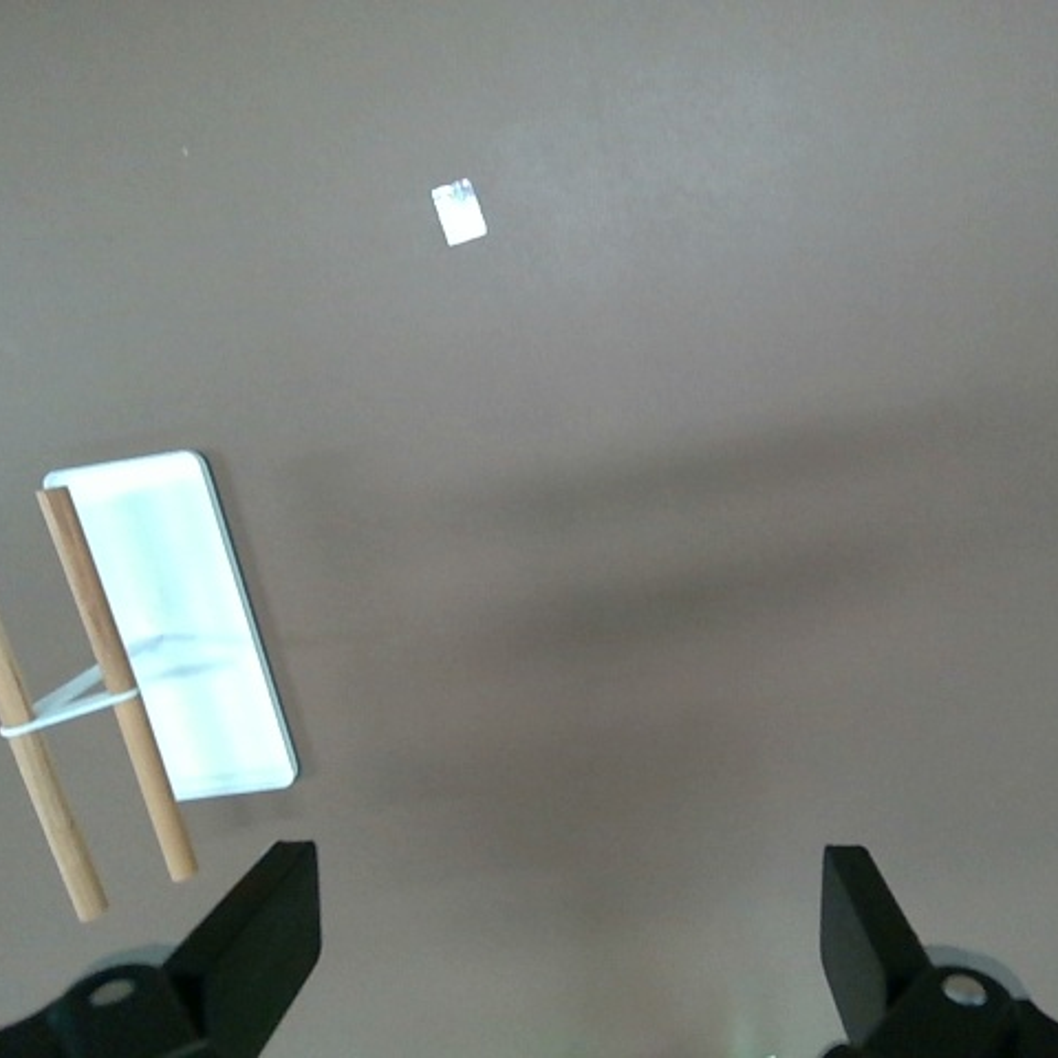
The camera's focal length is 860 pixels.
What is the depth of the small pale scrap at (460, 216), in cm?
47.3
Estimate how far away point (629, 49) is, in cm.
47.0
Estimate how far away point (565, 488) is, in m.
0.540
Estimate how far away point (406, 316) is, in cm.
51.5
